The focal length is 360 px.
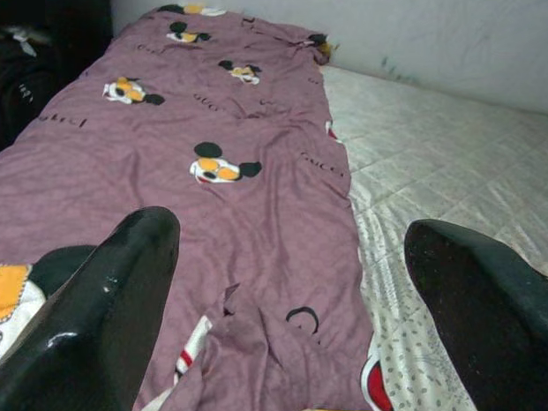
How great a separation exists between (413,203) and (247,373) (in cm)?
53.8

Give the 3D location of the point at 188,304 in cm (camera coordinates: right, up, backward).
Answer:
(-10.4, -12.1, -43.8)

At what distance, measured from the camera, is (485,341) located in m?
0.067

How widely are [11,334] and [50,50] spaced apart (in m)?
0.911

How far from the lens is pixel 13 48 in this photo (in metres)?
0.935

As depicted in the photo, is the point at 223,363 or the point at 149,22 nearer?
the point at 223,363

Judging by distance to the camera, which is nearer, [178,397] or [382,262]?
[178,397]

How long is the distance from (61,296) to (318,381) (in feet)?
1.231

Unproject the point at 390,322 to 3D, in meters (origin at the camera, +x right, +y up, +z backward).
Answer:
(0.167, -0.168, -0.513)

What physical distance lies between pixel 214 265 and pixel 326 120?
544 mm

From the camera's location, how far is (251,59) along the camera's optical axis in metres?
1.088

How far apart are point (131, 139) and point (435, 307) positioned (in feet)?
2.272

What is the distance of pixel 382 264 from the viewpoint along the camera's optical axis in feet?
1.962

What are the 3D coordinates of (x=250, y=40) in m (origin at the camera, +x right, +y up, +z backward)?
(-0.077, 0.536, -1.160)

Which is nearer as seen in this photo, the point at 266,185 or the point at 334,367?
the point at 334,367

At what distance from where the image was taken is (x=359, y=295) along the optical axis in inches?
19.69

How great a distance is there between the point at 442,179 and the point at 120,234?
88.9 centimetres

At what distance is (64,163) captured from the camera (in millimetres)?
601

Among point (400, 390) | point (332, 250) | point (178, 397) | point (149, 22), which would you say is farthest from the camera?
point (149, 22)

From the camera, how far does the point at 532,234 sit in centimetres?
76.2

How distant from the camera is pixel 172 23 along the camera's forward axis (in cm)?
111.6

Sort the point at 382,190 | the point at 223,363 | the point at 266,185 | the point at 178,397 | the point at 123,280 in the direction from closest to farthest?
the point at 123,280, the point at 178,397, the point at 223,363, the point at 266,185, the point at 382,190

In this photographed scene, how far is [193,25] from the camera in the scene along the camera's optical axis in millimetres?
1130
